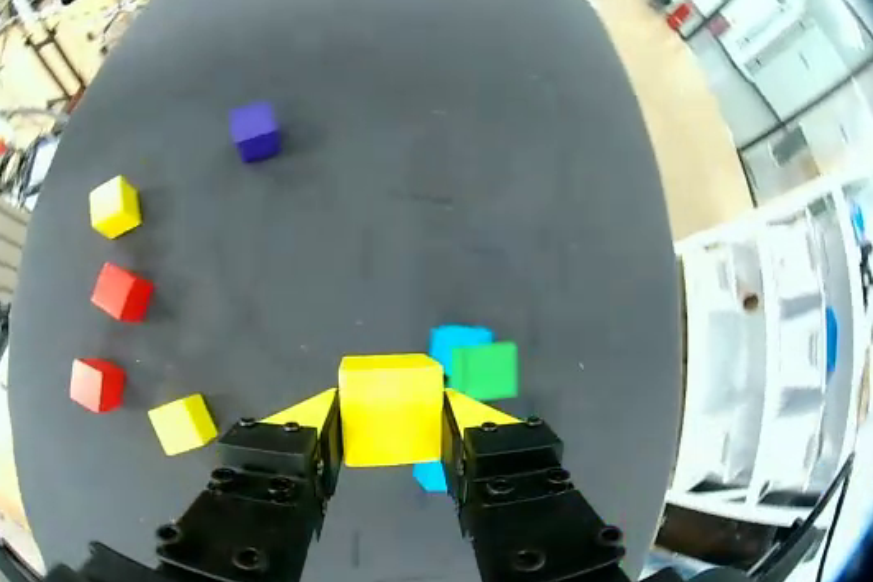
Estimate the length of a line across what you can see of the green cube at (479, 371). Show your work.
True size ≈ 3.6 cm
Opposite edges: (452, 371), (517, 371)
Apparent size = 517 - 452 = 65 px
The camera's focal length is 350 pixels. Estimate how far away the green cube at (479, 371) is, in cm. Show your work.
Depth = focal length × true size / apparent size = 350 × 3.6 / 65 = 19.4 cm
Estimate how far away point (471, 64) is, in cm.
30.4
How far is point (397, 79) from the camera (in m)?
0.280
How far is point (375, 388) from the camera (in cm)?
9.4
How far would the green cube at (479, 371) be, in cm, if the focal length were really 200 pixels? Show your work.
Depth = focal length × true size / apparent size = 200 × 3.6 / 65 = 11.1 cm
